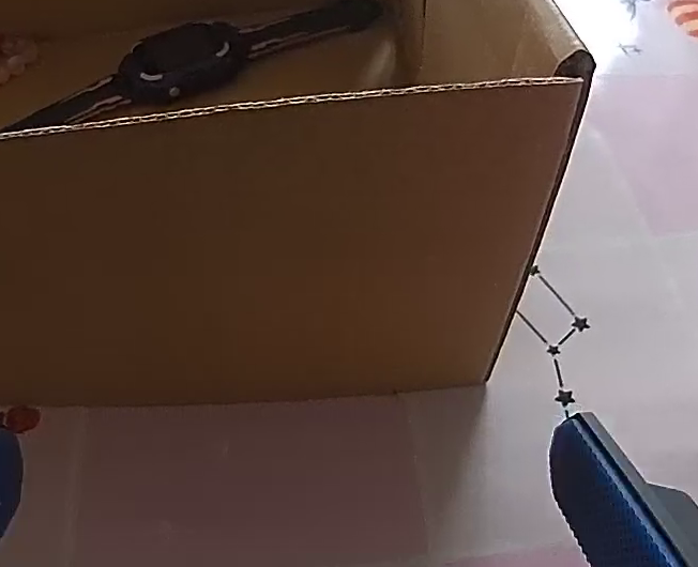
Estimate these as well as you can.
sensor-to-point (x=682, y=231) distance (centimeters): 22.7
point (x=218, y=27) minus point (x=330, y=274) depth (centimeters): 14.4
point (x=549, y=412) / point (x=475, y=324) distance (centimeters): 4.8
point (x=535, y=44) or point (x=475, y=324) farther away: point (x=475, y=324)
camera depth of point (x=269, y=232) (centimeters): 12.5
